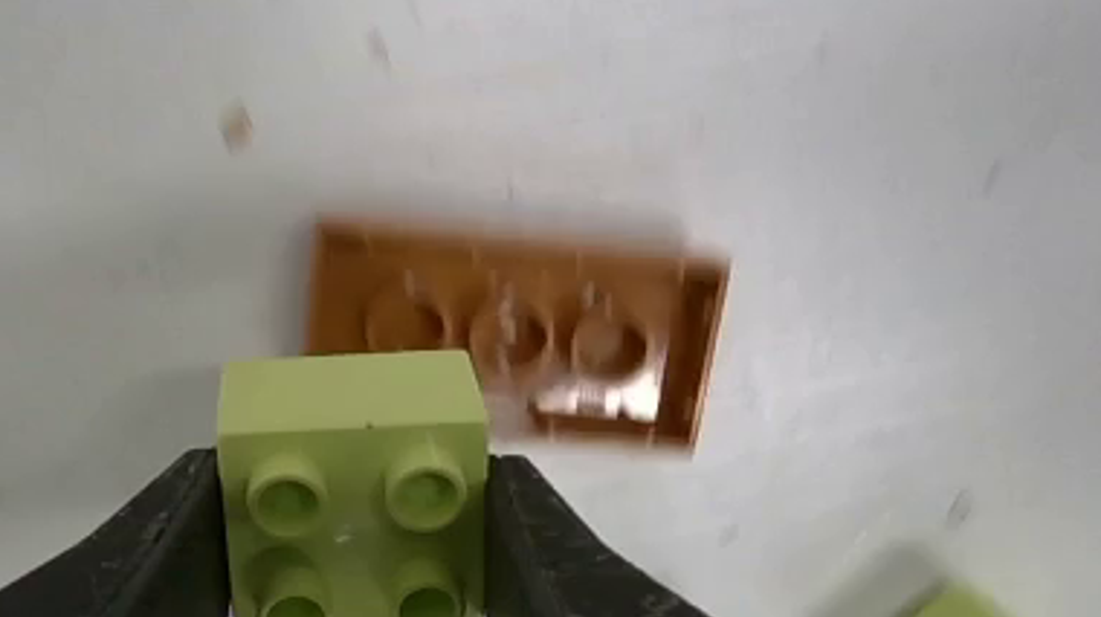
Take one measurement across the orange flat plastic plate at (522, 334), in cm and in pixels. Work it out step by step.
Actual span ≈ 6.4 cm
Opposite edges: (308, 315), (712, 353)
Apparent span = √((712 - 308)² + (353 - 315)²) = 406 px
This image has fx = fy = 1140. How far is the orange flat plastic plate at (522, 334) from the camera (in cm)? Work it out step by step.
Depth = focal length × actual span / apparent span = 1140 × 6.4 / 406 = 18.0 cm
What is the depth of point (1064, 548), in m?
0.208
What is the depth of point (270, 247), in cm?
17.8
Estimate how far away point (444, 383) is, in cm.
14.3
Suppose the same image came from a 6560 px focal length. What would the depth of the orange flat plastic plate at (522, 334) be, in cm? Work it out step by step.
Depth = focal length × actual span / apparent span = 6560 × 6.4 / 406 = 103.4 cm
